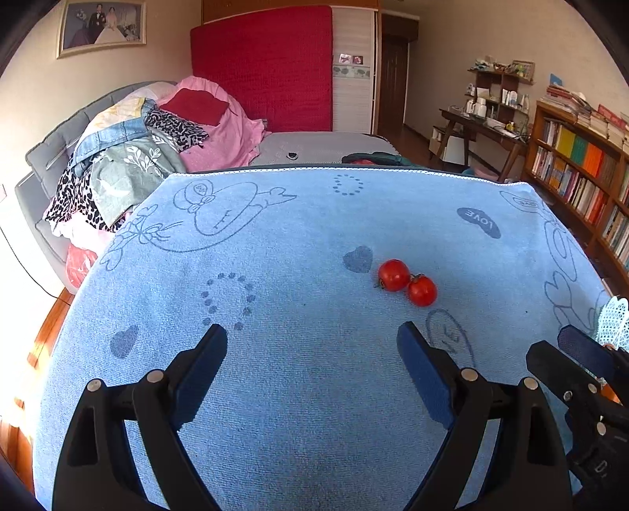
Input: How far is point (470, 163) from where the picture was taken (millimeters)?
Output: Close to 2195 millimeters.
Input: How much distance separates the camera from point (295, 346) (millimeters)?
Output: Around 171 millimeters.
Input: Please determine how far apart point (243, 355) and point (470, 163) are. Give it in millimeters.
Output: It comes to 3011 millimeters.
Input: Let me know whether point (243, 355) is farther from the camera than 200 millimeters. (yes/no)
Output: no
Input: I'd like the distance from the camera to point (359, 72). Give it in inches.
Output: 96.3 inches or so.
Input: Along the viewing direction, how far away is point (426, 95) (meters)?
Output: Somewhere near 3.147 meters.
